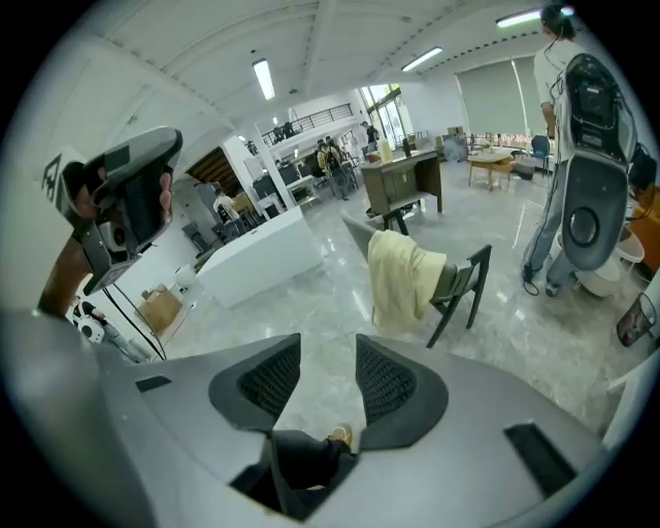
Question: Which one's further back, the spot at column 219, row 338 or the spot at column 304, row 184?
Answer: spot at column 304, row 184

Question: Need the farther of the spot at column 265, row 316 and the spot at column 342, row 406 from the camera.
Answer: spot at column 265, row 316

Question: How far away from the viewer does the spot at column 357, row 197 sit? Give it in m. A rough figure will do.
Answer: 3.4

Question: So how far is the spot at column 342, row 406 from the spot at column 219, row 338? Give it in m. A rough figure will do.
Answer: 1.6

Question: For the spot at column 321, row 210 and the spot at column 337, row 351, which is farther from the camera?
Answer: spot at column 321, row 210

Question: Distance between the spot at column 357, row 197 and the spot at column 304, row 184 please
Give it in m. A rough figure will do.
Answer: 1.6

